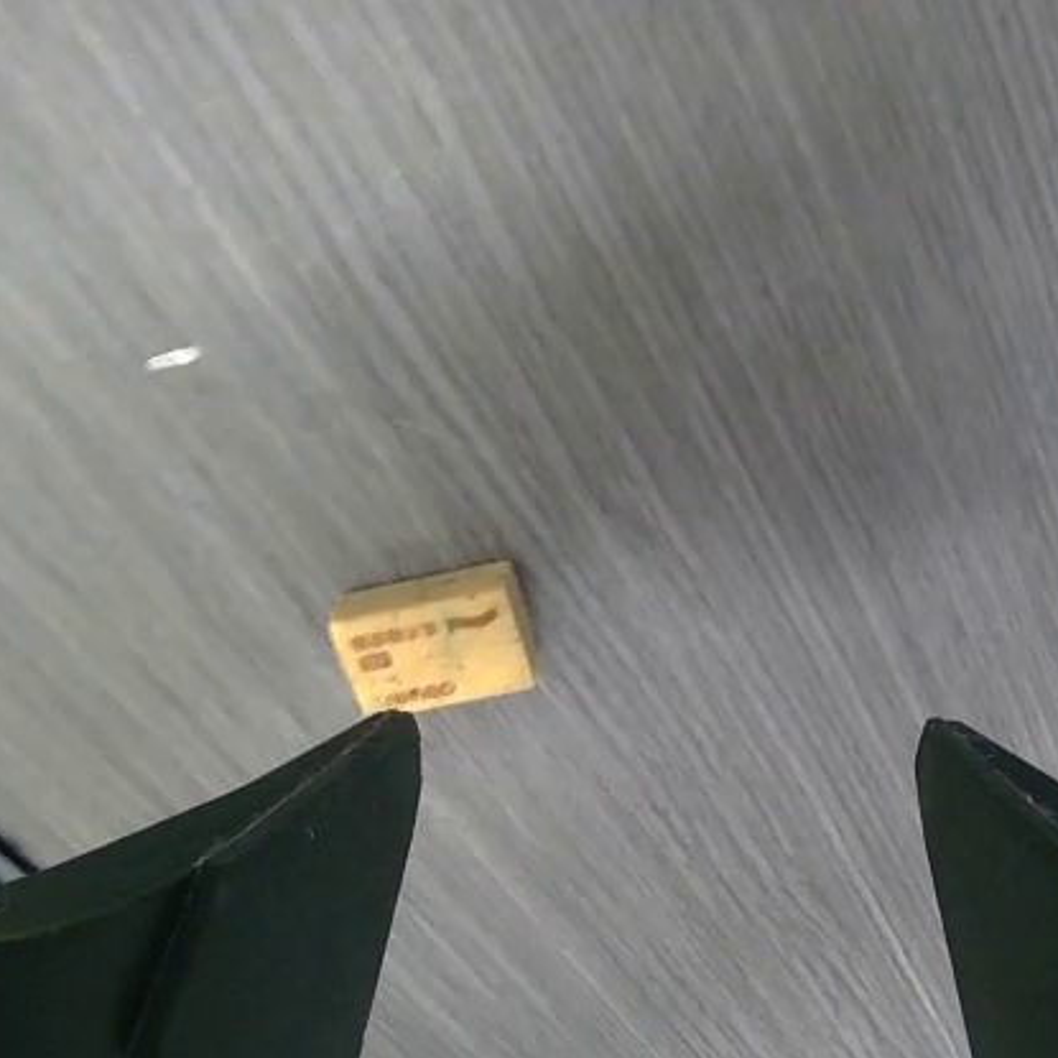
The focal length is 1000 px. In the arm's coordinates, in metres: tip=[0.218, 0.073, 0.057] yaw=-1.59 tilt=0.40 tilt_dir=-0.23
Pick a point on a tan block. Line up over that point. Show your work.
Tan block: pixel (437, 641)
Spot straight below the gripper: (646, 593)
Gap right in the image ≈ -0.038 m
Gap up in the image ≈ -0.003 m
Image right, in the arm's axes = (cos(yaw), sin(yaw)) = (cos(-1.59), sin(-1.59)) = (-0.019, -1.000)
Image up, in the arm's axes = (-sin(yaw), cos(yaw)) = (1.000, -0.019)
Move = gap right * image right + gap up * image up = -0.038 * (-0.019, -1.000) + (-0.003) * (1.000, -0.019) = (-0.002, 0.038) m
New position = tip + move = (0.218, 0.073) + (-0.002, 0.038) = (0.216, 0.111) m
Length of the move = sqrt((-0.002)^2 + 0.038^2) = 0.038 m
Lined up already (within 0.02 m)? 0.038 >= 0.02, so no
